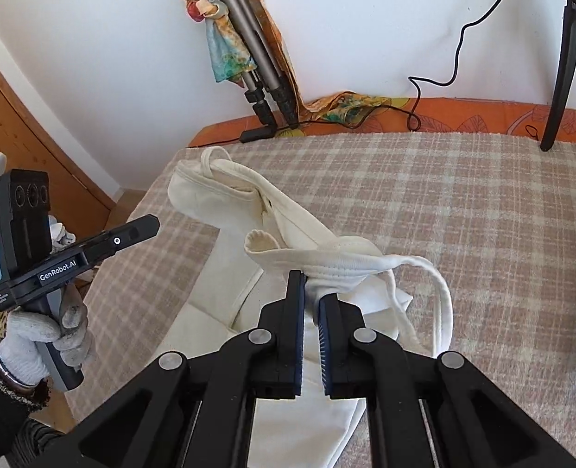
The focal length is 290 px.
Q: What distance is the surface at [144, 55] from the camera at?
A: 0.480 metres
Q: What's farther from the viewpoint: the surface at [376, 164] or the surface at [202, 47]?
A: the surface at [202, 47]
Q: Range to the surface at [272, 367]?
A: 0.071 metres
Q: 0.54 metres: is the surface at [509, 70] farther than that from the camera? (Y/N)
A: N
